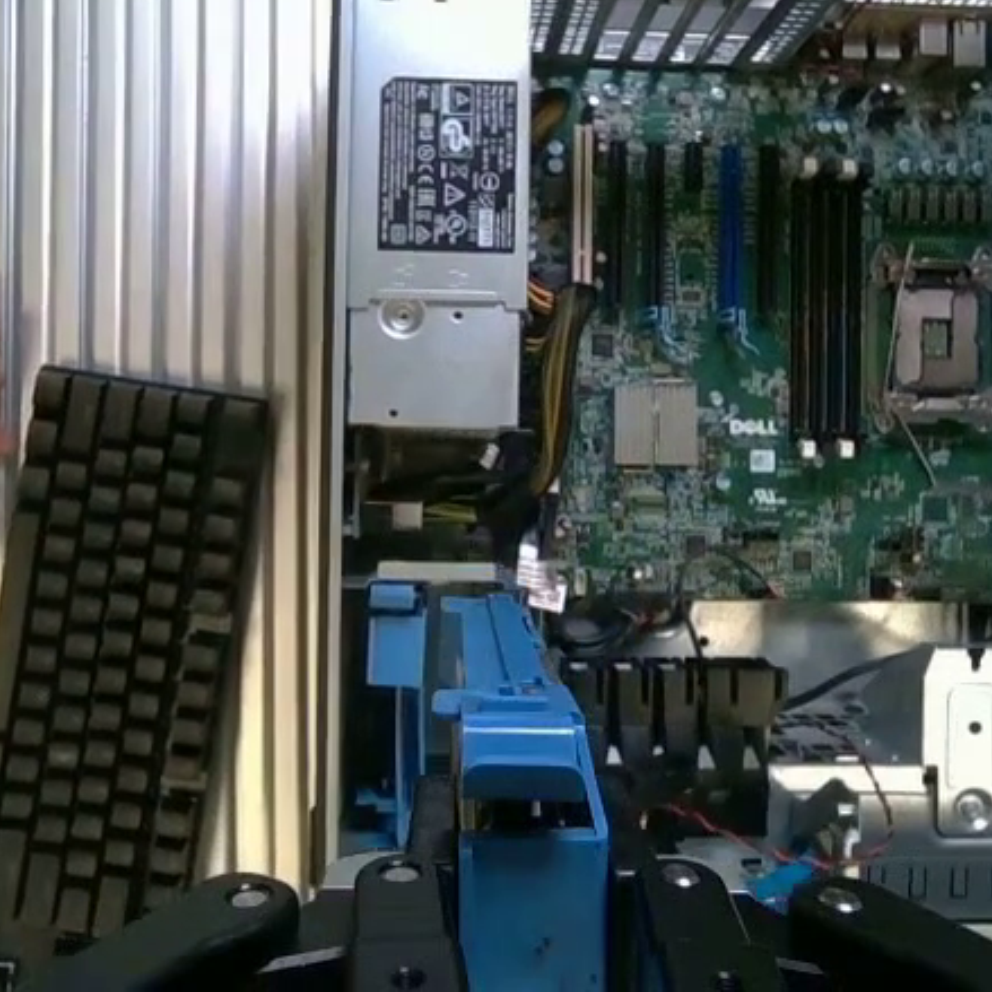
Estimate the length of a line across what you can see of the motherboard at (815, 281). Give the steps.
Actual size ≈ 28.6 cm
Endpoints: (814, 73), (819, 599)
Apparent size = √((819 − 814)² + (599 − 73)²) = 526 px
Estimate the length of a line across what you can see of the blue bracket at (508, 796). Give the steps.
Actual size ≈ 1.8 cm
Endpoints: (458, 802), (598, 787)
Apparent size = √((598 − 458)² + (802 − 787)²) = 141 px
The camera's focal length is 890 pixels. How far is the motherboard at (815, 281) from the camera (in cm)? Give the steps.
Distance from the camera = focal length × actual size / apparent size = 890 × 28.6 / 526 = 48.4 cm
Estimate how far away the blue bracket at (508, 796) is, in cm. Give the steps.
Distance from the camera = focal length × actual size / apparent size = 890 × 1.8 / 141 = 11.4 cm
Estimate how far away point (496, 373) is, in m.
0.328
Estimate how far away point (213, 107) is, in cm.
48.7
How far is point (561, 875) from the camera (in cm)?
10.5
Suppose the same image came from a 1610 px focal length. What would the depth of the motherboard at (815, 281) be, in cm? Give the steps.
Distance from the camera = focal length × actual size / apparent size = 1610 × 28.6 / 526 = 87.5 cm
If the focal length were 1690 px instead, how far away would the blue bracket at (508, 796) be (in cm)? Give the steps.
Distance from the camera = focal length × actual size / apparent size = 1690 × 1.8 / 141 = 21.6 cm
